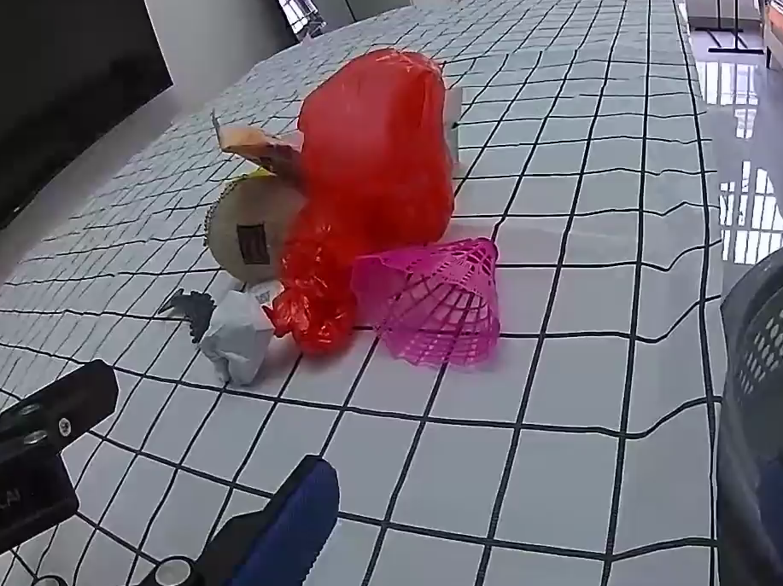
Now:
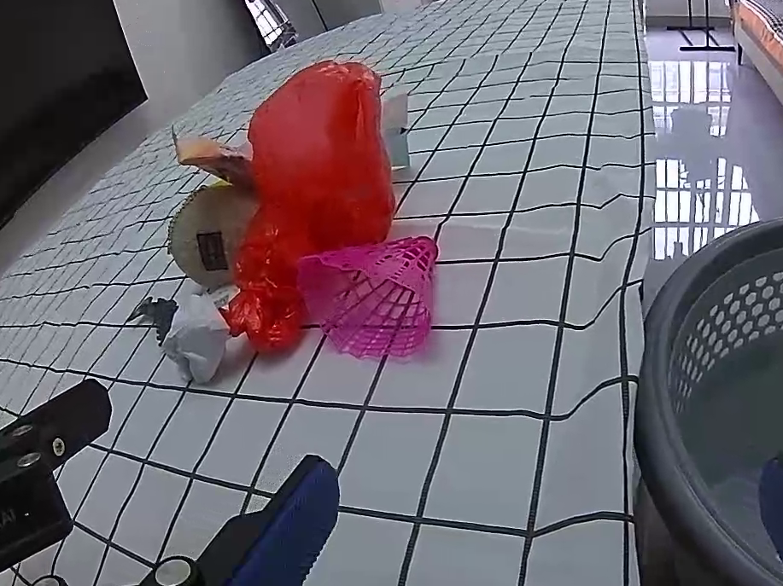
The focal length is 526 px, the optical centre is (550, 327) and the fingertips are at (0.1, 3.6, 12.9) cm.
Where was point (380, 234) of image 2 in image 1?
[436, 234]
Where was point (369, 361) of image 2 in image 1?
[427, 368]
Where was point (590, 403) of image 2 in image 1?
[671, 423]
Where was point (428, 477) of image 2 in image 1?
[498, 496]
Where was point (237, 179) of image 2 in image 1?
[283, 170]
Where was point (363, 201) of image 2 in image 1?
[421, 198]
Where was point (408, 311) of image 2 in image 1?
[468, 316]
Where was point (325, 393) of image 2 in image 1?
[380, 402]
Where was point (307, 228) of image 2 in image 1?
[363, 225]
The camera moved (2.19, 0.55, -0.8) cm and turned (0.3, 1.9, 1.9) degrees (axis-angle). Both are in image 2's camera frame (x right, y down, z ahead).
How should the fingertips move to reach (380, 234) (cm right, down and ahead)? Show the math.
In image 1: (436, 234)
Lens distortion: too large to triangulate
Depth ~ 25.7 cm
Right of the camera ~ -8.7 cm
Down from the camera ~ -4.7 cm
Offset = (right, down, depth) - fingertips = (-8.7, -4.7, 25.7) - (0.1, 3.6, 12.9) = (-8.8, -8.3, 12.8) cm
Between the fingers? no
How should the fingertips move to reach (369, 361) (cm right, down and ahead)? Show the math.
In image 1: (427, 368)
Lens distortion: too large to triangulate
Depth ~ 22.3 cm
Right of the camera ~ -8.0 cm
Down from the camera ~ 1.5 cm
Offset = (right, down, depth) - fingertips = (-8.0, 1.5, 22.3) - (0.1, 3.6, 12.9) = (-8.1, -2.1, 9.4) cm
Between the fingers? no
